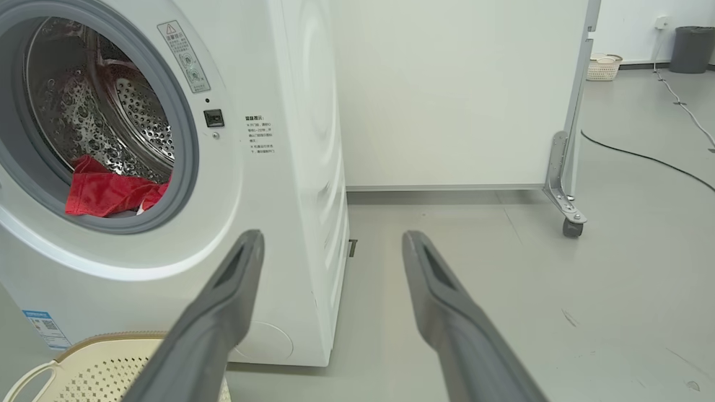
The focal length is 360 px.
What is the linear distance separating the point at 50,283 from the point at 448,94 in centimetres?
97.8

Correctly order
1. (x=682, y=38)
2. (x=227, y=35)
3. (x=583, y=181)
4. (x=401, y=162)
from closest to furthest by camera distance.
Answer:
(x=227, y=35)
(x=401, y=162)
(x=583, y=181)
(x=682, y=38)

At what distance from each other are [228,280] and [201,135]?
1.334 feet

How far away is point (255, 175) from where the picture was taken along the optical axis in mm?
447

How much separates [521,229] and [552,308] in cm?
31.7

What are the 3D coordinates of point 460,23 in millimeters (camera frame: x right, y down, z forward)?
(239, -418, 911)

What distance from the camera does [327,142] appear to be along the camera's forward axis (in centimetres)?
68.6

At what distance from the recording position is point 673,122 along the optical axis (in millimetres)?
1734

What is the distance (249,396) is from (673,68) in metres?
3.243

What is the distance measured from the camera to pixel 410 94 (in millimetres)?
993

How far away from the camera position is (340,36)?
0.930 m

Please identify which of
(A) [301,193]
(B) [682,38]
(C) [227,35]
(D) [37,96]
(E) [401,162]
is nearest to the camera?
(C) [227,35]

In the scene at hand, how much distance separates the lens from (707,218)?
40.73 inches

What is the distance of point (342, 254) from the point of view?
2.751 feet

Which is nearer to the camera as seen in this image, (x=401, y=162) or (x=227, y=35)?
(x=227, y=35)

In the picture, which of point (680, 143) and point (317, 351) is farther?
point (680, 143)

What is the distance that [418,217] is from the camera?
113.8cm

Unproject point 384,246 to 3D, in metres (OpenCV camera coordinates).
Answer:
(0.072, 0.126, 1.005)

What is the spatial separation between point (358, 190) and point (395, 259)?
0.292 metres

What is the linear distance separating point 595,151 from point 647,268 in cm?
77.2

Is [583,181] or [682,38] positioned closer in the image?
[583,181]

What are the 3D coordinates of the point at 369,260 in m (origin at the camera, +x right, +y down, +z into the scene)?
(0.029, 0.157, 0.951)

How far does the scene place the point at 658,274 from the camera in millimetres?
845
